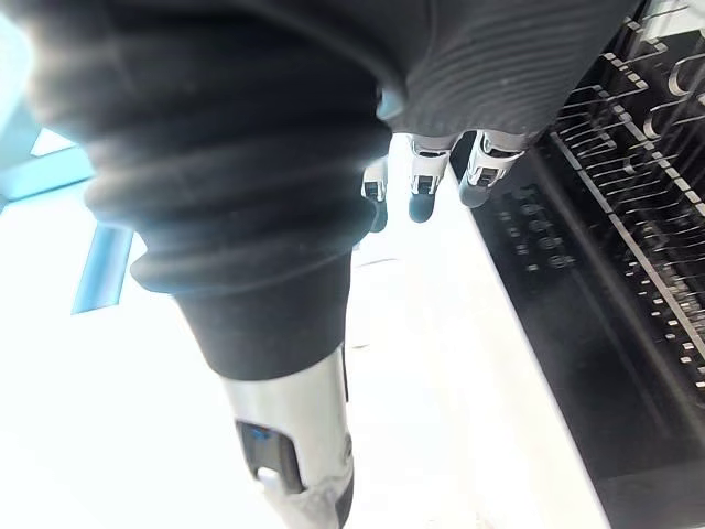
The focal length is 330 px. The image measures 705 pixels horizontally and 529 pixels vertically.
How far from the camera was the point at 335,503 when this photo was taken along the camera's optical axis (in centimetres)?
7.4

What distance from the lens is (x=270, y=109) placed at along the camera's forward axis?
50 mm

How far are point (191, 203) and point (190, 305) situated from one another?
0.021 meters

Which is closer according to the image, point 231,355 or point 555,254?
point 231,355

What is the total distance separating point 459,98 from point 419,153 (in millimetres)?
70

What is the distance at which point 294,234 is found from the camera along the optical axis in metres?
0.060

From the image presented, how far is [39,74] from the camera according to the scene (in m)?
0.045

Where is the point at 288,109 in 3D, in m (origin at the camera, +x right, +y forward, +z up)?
(-0.008, 0.050, 0.025)

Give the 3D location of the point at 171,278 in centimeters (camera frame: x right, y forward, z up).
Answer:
(-3.2, 6.1, 0.0)

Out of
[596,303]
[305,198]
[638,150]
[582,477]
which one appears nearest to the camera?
[305,198]

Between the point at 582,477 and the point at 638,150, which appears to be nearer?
the point at 582,477

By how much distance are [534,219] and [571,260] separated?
0.054 m

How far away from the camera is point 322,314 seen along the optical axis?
0.067 metres

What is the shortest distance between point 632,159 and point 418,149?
421mm

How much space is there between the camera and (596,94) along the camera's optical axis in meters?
0.449

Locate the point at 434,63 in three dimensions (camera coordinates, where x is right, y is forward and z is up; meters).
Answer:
(0.019, 0.069, 0.044)

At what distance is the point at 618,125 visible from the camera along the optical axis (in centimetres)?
42.8

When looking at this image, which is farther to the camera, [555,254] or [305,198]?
[555,254]

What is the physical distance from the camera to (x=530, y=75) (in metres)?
0.075

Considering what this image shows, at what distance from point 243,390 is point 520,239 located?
34.6 cm

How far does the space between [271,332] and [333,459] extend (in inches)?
1.16

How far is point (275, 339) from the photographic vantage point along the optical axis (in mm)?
62

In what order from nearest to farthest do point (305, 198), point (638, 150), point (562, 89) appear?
1. point (305, 198)
2. point (562, 89)
3. point (638, 150)
